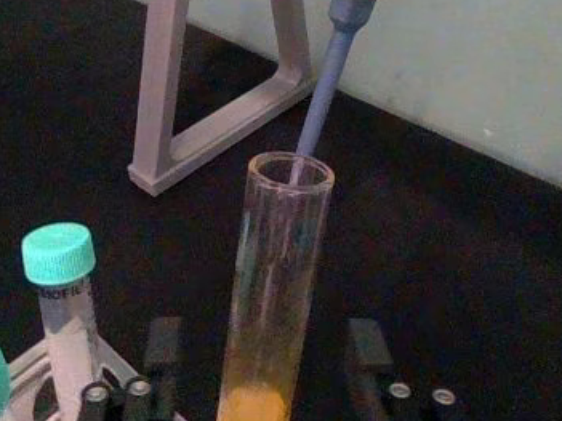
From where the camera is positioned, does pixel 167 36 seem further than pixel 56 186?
No

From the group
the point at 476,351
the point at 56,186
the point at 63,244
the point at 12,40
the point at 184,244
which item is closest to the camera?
the point at 63,244

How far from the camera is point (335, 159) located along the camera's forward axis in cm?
42.2

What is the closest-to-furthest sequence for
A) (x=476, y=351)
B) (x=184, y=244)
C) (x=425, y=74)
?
1. (x=476, y=351)
2. (x=184, y=244)
3. (x=425, y=74)

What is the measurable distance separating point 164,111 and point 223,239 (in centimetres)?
8.1

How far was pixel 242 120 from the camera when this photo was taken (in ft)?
1.407

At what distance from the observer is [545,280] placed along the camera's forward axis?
35.3cm

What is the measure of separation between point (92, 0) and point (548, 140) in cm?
42.3

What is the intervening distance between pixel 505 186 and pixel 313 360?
0.590 ft

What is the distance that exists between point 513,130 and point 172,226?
22.6cm

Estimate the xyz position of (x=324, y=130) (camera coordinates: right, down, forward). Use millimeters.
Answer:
(30, -57, 443)

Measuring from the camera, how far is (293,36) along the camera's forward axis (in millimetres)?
433

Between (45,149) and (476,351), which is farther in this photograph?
(45,149)

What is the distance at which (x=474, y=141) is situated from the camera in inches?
17.15

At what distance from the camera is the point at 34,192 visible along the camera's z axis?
0.386 meters

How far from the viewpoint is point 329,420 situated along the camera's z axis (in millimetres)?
292

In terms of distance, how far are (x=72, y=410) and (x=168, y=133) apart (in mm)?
193

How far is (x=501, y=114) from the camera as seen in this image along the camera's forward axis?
411 millimetres

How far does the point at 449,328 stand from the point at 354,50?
8.66 inches

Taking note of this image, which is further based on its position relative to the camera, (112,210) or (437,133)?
(437,133)

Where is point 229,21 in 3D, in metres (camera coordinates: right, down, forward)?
(-0.044, -0.162, 0.527)

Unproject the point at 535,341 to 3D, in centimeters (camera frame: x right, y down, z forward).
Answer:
(12.4, 6.3, 32.5)

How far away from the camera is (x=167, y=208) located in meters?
0.381
